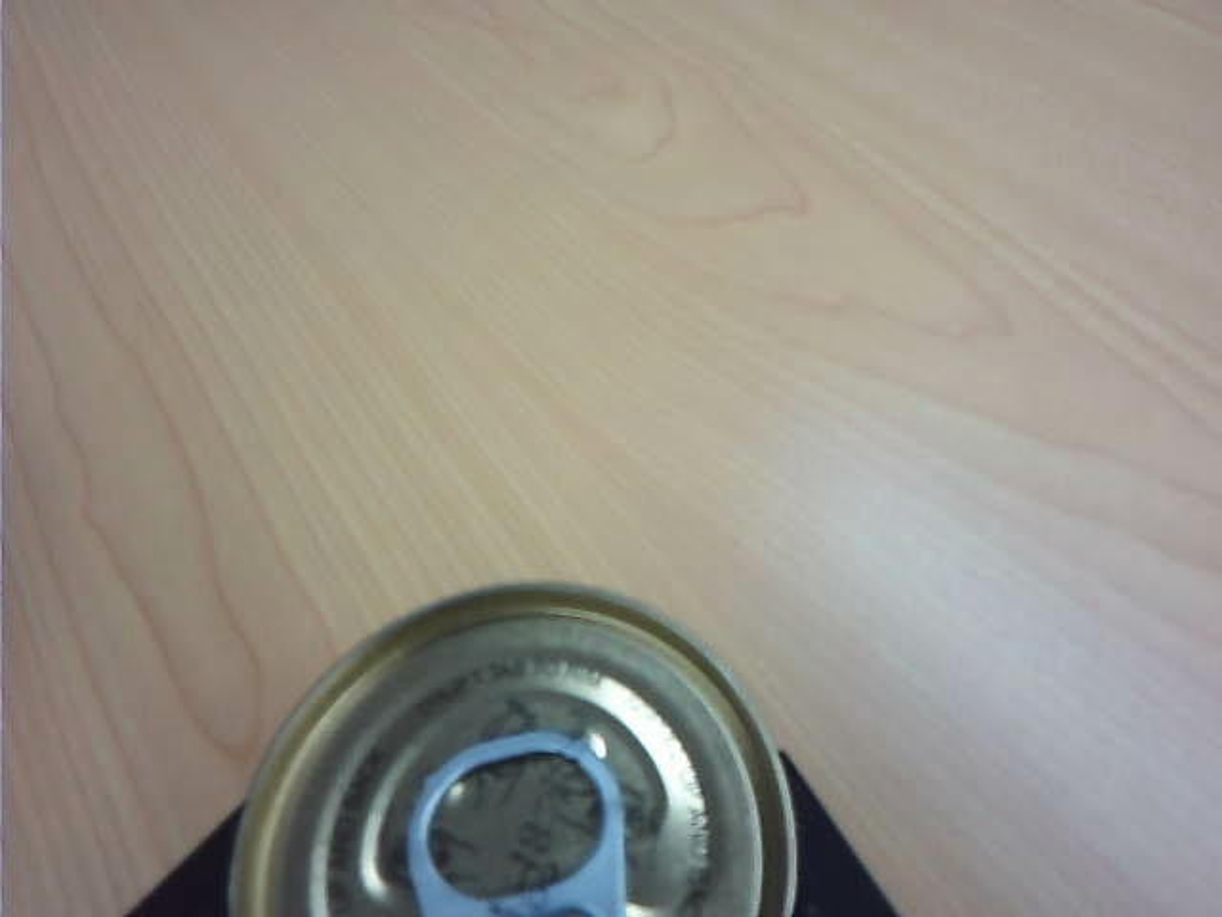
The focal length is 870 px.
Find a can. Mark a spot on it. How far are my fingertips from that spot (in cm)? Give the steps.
Where the fingertips would meet: pixel (540, 794), depth ≈ 9.6 cm
Can: pixel (527, 663), depth ≈ 9.7 cm
Ahead = object depth - fingertip depth = 9.7 - 9.6 = 0.1 cm
Right of the fingertips ≈ -0.2 cm
Down from the fingertips ≈ -1.4 cm
Distance = sqrt(ahead^2 + right^2 + down^2) = sqrt(0.1^2 + (-0.2)^2 + (-1.4)^2) = 1.4 cm
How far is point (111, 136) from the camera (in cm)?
34.1
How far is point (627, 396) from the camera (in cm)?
23.1
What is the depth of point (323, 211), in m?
0.296
